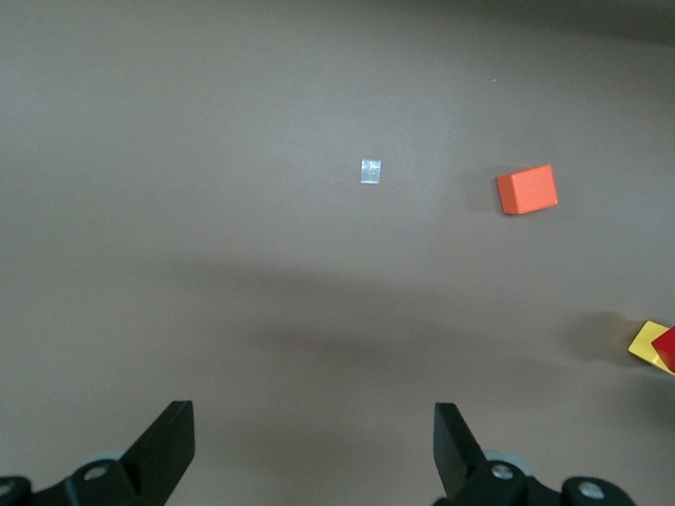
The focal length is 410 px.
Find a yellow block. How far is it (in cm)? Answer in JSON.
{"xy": [640, 347], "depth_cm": 55.0}
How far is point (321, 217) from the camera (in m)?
0.539
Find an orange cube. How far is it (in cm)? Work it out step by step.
Position in the image: (528, 190)
Opposite edges: (523, 171), (533, 210)
Apparent size = √((533 - 523)² + (210 - 171)²) = 40 px
True size ≈ 4.9 cm
Depth = focal length · true size / apparent size = 410 · 4.9 / 40 = 50.2 cm
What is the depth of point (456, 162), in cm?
52.9
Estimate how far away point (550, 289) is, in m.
0.553
